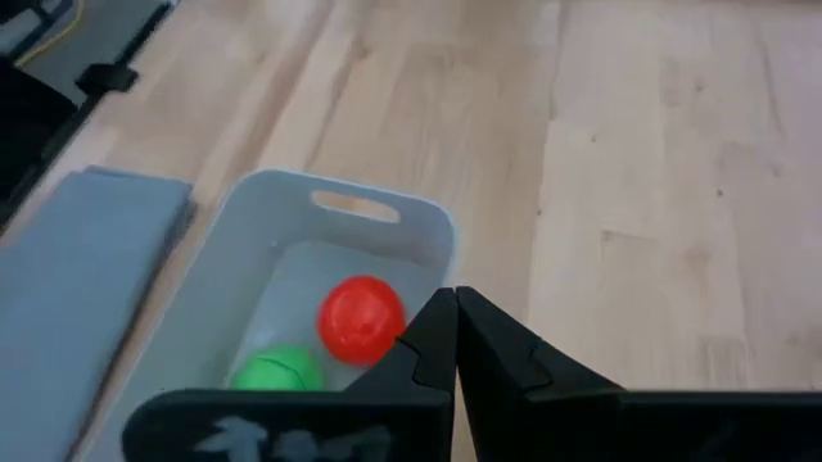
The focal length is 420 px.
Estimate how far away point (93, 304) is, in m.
0.289
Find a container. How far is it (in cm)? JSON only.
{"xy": [287, 244], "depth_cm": 30.7}
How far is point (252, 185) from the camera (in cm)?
25.1
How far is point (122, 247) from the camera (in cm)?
30.5
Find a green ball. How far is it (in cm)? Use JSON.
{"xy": [280, 370], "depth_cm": 23.1}
